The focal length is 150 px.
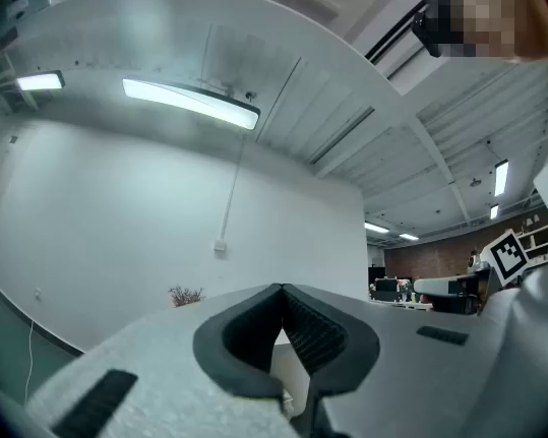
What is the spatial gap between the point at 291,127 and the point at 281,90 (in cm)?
44.8

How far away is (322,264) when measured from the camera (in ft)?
5.537

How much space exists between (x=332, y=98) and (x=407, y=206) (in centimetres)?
323.6

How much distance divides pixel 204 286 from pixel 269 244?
699 millimetres

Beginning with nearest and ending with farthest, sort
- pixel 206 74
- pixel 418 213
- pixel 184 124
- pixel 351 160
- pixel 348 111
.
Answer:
1. pixel 206 74
2. pixel 348 111
3. pixel 184 124
4. pixel 351 160
5. pixel 418 213

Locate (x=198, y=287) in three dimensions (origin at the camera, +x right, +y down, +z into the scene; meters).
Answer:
(-0.621, 0.568, 1.159)

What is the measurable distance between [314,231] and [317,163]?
1004mm

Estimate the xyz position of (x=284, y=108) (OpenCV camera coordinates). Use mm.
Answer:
(94, -1113, 1318)

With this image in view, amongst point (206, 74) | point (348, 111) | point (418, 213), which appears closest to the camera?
point (206, 74)

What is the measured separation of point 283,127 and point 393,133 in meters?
1.345

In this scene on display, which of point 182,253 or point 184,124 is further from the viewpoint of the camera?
point 184,124

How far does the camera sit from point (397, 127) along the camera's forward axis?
50.48 inches

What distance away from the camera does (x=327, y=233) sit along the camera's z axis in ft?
6.035

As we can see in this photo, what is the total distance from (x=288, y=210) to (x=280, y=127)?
95.7cm

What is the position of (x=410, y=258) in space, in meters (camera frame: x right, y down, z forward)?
(5.224, 1.625, 4.646)

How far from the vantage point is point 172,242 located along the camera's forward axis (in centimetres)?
116.3

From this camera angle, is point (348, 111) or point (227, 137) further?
point (227, 137)

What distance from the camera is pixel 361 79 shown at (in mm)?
757

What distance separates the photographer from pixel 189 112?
4.636 ft

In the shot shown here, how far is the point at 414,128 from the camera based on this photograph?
98.2cm

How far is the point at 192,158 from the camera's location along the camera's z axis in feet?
4.651

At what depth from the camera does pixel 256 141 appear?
179.4 cm

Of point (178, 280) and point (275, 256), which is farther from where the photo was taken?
point (275, 256)
